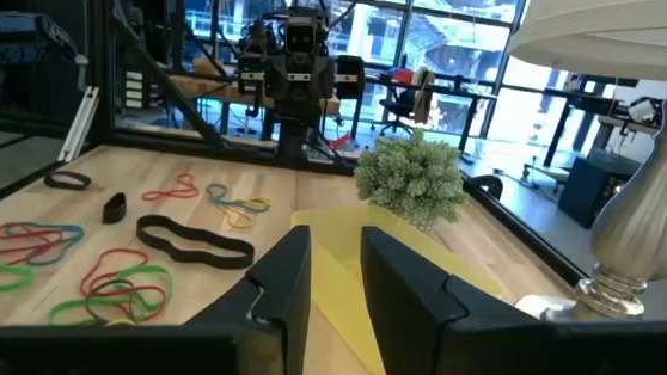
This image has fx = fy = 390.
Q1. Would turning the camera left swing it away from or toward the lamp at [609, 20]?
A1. away from

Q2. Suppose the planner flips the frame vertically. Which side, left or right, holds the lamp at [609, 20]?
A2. right

